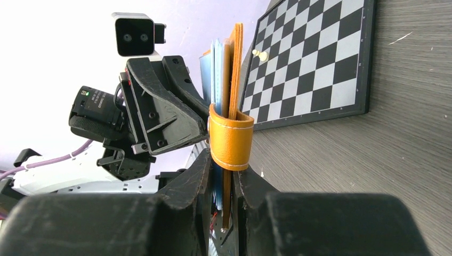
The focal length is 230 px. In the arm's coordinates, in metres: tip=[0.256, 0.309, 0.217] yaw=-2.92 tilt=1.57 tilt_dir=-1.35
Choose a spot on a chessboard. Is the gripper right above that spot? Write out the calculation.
Chessboard: at (308, 81)
Where the gripper would land: (396, 211)
Offset right in the picture ~ -0.025 m
Offset up in the picture ~ 0.211 m
Picture right, in the arm's axes = (cos(yaw), sin(yaw)) = (cos(-2.92), sin(-2.92)) = (-0.976, -0.220)
Picture up, in the arm's axes = (-sin(yaw), cos(yaw)) = (0.220, -0.976)
Move = offset right * picture right + offset up * picture up = -0.025 * (-0.976, -0.220) + 0.211 * (0.220, -0.976) = (0.071, -0.200) m
Goal = tip + move = (0.256, 0.309) + (0.071, -0.200) = (0.327, 0.109) m
Distance to move = sqrt(0.071**2 + (-0.200)**2) = 0.212 m
Lined up (within 0.02 m)? 0.212 >= 0.02, so no
